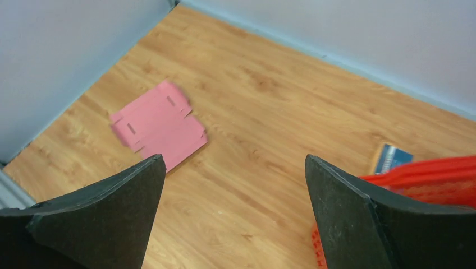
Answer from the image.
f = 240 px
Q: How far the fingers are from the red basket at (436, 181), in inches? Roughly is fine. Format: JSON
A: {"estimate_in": 12}
